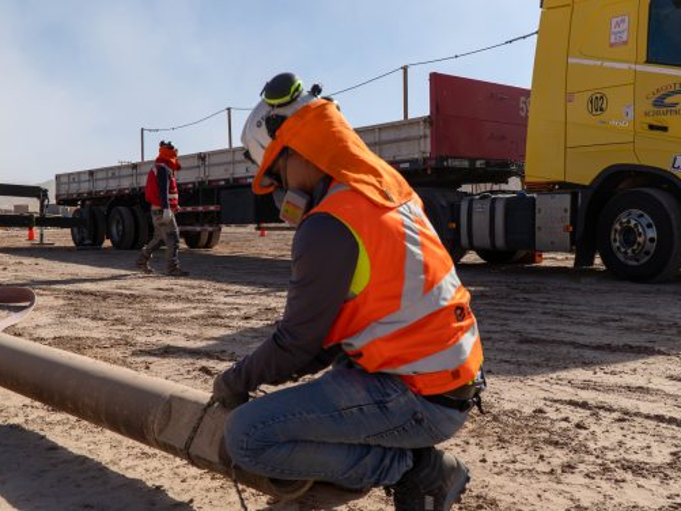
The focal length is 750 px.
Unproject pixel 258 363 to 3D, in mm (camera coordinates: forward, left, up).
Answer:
(2280, 246, -327)

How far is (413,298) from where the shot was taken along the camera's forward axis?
83.5 inches

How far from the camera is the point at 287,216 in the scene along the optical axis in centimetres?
236

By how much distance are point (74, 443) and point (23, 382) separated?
359mm

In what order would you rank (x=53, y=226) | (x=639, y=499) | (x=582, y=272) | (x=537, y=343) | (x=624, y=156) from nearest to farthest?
(x=639, y=499)
(x=537, y=343)
(x=624, y=156)
(x=582, y=272)
(x=53, y=226)

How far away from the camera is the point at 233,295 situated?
8456mm

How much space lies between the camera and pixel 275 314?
6972 millimetres

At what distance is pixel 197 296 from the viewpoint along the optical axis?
8407mm

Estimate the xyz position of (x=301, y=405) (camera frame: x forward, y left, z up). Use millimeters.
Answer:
(2205, 115, -441)

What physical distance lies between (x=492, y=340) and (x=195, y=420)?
11.2ft

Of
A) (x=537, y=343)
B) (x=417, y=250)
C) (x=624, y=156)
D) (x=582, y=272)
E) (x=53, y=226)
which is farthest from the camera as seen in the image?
(x=53, y=226)

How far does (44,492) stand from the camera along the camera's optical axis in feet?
9.57

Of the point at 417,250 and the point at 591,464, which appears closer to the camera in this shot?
the point at 417,250

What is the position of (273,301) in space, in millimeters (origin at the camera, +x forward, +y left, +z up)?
(7906, 698, -478)

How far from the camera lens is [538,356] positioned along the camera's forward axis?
5.02 meters

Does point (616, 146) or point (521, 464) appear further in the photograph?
point (616, 146)

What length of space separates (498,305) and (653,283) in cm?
204

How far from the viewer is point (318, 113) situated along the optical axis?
228 cm

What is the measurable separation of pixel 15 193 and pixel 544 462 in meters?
18.5

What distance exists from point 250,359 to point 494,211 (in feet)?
26.0

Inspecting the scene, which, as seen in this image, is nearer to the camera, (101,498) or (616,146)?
(101,498)

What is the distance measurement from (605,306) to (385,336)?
17.7ft

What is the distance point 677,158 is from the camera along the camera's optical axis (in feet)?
25.5
